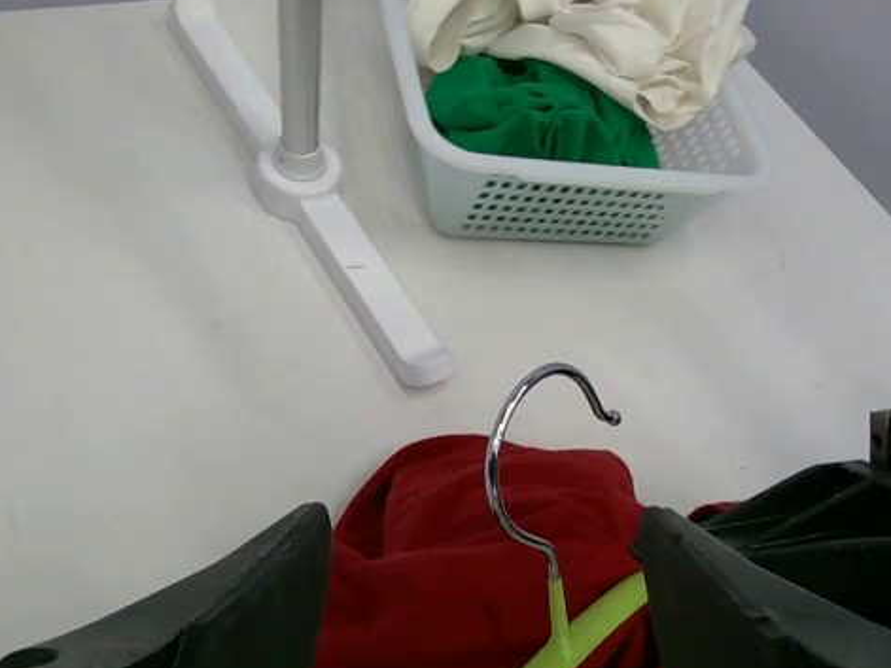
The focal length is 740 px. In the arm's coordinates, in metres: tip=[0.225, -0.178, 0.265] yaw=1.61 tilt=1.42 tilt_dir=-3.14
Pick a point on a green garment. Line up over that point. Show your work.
Green garment: pixel (528, 110)
Spot straight below the gripper: (402, 655)
Gap right in the picture ≈ 0.057 m
Gap up in the picture ≈ 0.352 m
Picture right, in the arm's axes = (cos(yaw), sin(yaw)) = (cos(1.61), sin(1.61)) = (-0.039, 0.999)
Picture up, in the arm's axes = (-sin(yaw), cos(yaw)) = (-0.999, -0.039)
Move = gap right × picture right + gap up × picture up = 0.057 × (-0.039, 0.999) + 0.352 × (-0.999, -0.039) = (-0.354, 0.043) m
New position = tip + move = (0.225, -0.178) + (-0.354, 0.043) = (-0.129, -0.135) m
Distance to move = √((-0.354)² + 0.043²) = 0.357 m
Lined up before moving (within 0.02 m)? 0.357 ≥ 0.02, so no
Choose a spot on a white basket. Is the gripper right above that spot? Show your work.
White basket: pixel (483, 195)
Spot straight below the gripper: (402, 655)
Gap right in the picture ≈ 0.041 m
Gap up in the picture ≈ 0.321 m
Picture right, in the arm's axes = (cos(yaw), sin(yaw)) = (cos(1.61), sin(1.61)) = (-0.039, 0.999)
Picture up, in the arm's axes = (-sin(yaw), cos(yaw)) = (-0.999, -0.039)
Move = gap right × picture right + gap up × picture up = 0.041 × (-0.039, 0.999) + 0.321 × (-0.999, -0.039) = (-0.322, 0.028) m
New position = tip + move = (0.225, -0.178) + (-0.322, 0.028) = (-0.097, -0.150) m
Distance to move = √((-0.322)² + 0.028²) = 0.323 m
Lined up (within 0.02 m)? 0.323 ≥ 0.02, so no
